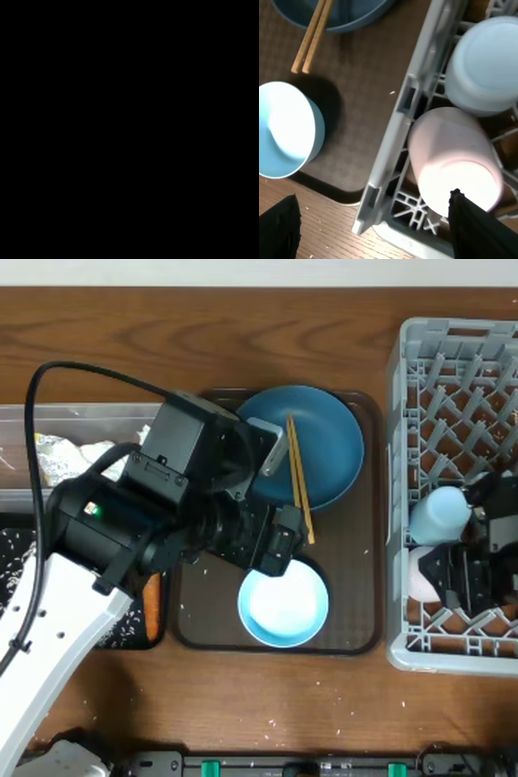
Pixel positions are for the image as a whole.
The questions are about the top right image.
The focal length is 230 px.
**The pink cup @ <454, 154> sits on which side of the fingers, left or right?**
right

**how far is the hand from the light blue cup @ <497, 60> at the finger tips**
approximately 0.128 meters

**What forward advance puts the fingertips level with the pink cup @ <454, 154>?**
approximately 0.071 meters

